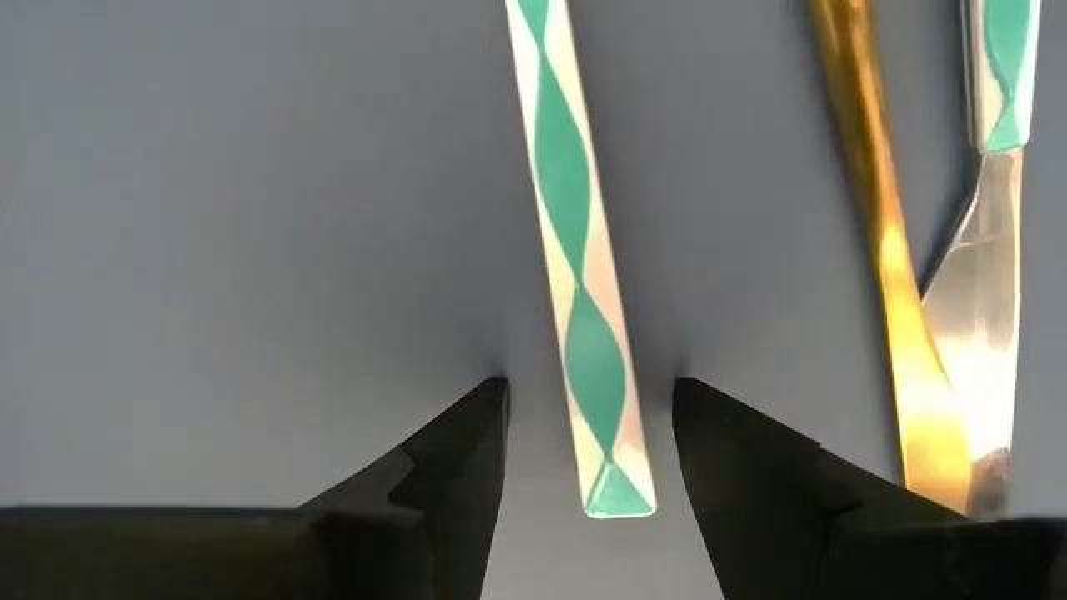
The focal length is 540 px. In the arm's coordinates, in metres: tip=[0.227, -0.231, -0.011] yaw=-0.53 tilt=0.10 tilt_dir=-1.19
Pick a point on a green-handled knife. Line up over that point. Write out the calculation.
Green-handled knife: pixel (987, 199)
Spot straight below the gripper: (588, 399)
Offset right in the image ≈ 0.070 m
Offset up in the image ≈ 0.040 m
Image right, in the arm's axes = (cos(yaw), sin(yaw)) = (cos(-0.53), sin(-0.53)) = (0.863, -0.506)
Image up, in the arm's axes = (-sin(yaw), cos(yaw)) = (0.506, 0.863)
Move = offset right * image right + offset up * image up = 0.070 * (0.863, -0.506) + 0.040 * (0.506, 0.863) = (0.081, -0.001) m
New position = tip + move = (0.227, -0.231) + (0.081, -0.001) = (0.308, -0.232) m
Length of the move = sqrt(0.081^2 + (-0.001)^2) = 0.081 m
Already lined up (within 0.02 m)? 0.081 >= 0.02, so no
